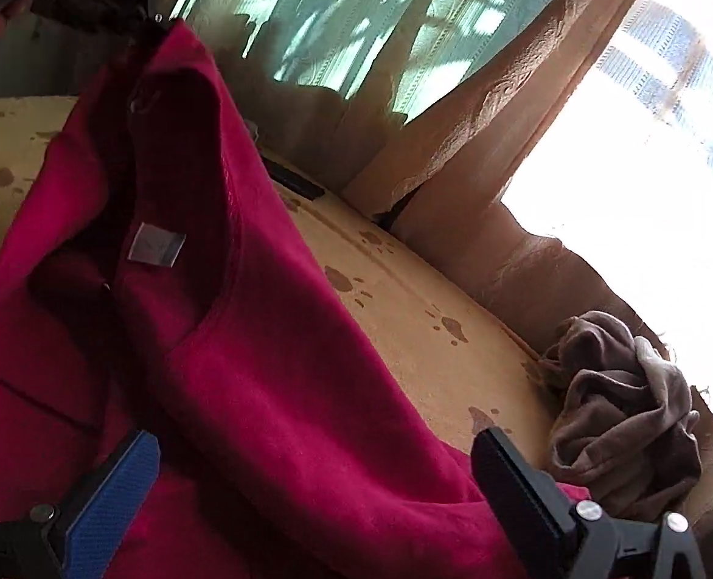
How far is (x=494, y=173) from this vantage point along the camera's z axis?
19.87 inches

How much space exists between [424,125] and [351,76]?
0.217 meters

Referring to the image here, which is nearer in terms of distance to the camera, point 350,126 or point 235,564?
point 235,564

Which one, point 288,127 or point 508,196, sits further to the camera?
point 288,127

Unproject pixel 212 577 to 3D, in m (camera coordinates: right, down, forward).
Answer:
(-0.052, 0.108, 0.102)

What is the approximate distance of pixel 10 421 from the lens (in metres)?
0.100

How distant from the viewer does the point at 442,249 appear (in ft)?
1.906

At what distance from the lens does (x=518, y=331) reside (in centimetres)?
56.0

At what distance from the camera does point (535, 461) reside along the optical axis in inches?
11.99

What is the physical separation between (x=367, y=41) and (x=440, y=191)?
0.308m

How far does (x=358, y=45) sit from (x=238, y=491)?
68.5cm

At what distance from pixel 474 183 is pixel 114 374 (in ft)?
1.685

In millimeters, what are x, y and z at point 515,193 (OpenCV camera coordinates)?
(235, -143, 503)

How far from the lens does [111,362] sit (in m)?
0.157

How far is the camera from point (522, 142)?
0.468 metres

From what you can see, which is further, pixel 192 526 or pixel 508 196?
pixel 508 196

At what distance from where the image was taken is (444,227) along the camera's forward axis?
568mm
